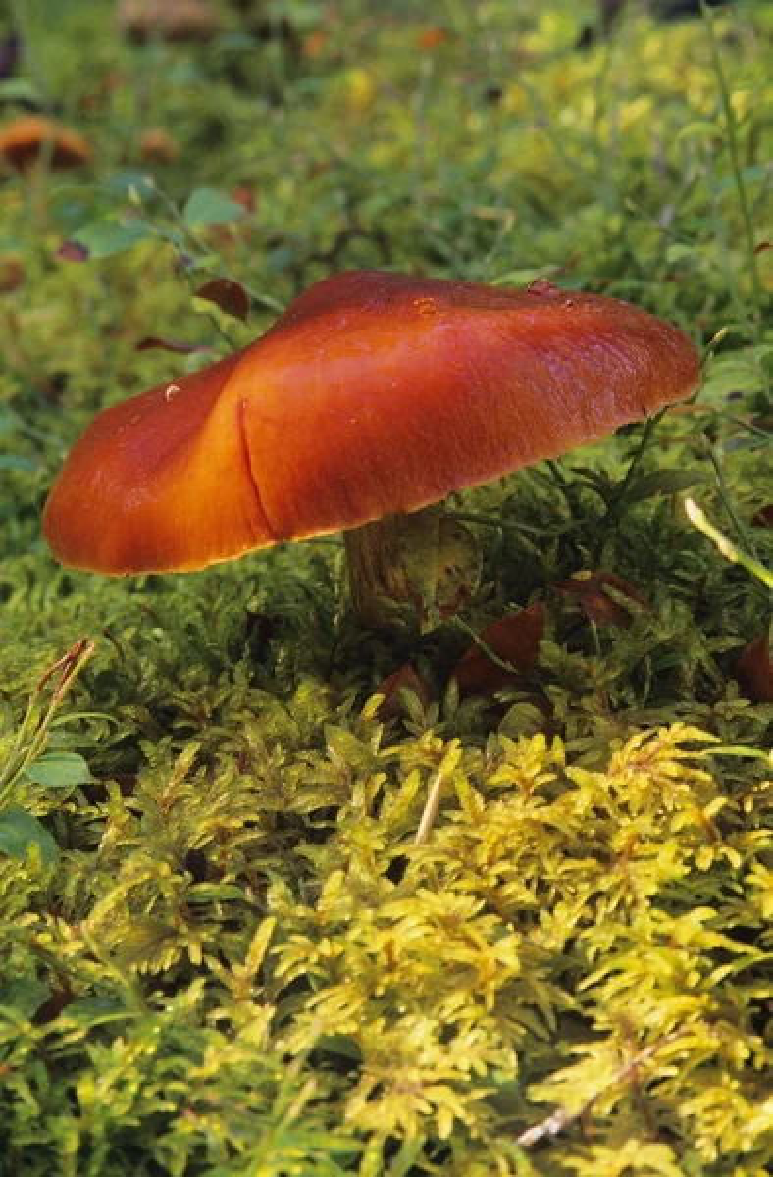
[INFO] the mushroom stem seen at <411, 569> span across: 0.016 m.
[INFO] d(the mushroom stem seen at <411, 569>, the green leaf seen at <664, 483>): 0.040 m.
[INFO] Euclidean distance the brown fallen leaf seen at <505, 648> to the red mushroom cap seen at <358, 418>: 0.045 m.
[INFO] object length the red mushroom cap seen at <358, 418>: 0.078 m.
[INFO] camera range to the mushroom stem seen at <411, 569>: 0.245 m.
